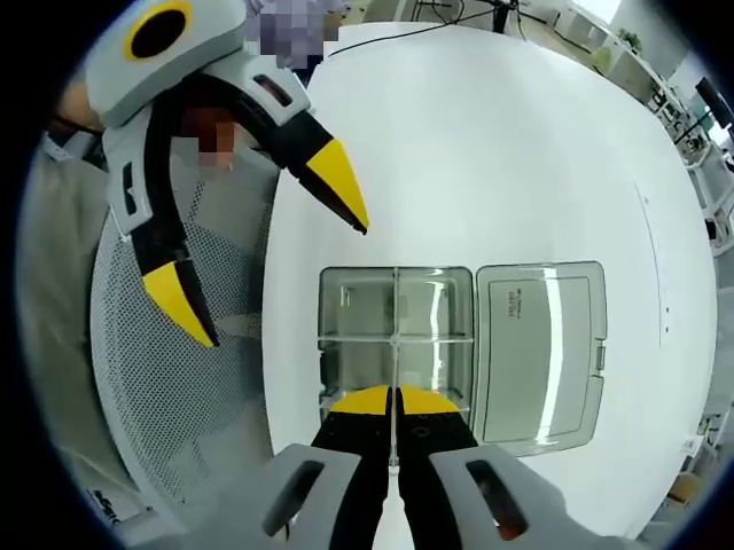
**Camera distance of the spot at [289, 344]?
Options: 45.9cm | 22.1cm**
22.1cm

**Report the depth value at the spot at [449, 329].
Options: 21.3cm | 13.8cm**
21.3cm

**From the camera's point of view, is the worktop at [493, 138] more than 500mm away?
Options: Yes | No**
No

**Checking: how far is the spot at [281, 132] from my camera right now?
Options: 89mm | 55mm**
89mm

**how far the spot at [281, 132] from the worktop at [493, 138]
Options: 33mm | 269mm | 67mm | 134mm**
269mm

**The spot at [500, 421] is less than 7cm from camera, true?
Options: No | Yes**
No

